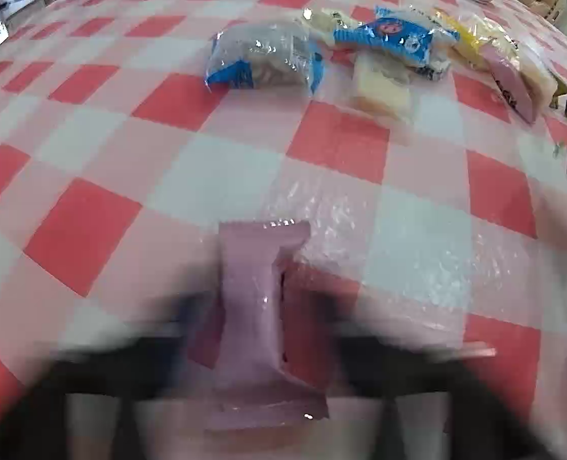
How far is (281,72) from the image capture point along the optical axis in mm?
176

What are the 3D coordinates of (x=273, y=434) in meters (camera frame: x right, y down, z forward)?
(-0.002, 0.079, 0.101)

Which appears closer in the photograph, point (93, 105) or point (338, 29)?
point (93, 105)

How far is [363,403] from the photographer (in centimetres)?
10.8

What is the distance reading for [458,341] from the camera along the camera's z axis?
0.12 meters

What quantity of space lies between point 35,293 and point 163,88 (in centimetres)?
16.4

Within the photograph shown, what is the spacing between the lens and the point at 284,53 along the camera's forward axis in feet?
0.56

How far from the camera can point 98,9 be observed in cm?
31.1

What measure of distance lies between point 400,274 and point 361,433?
2.85 inches

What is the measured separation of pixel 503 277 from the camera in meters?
0.14

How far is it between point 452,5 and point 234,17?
1.255ft

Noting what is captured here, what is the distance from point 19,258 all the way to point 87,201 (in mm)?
54

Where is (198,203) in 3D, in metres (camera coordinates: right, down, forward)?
(-0.042, -0.013, 0.150)

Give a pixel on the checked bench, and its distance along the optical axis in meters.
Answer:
(98,176), 0.156 meters

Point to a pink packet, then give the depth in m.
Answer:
[253,292], 0.117 m

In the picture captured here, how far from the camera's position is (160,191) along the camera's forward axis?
6.02 inches

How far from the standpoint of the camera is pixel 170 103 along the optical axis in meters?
0.19

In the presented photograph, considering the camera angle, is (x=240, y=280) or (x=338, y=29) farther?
(x=338, y=29)

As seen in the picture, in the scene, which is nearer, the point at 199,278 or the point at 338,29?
the point at 199,278
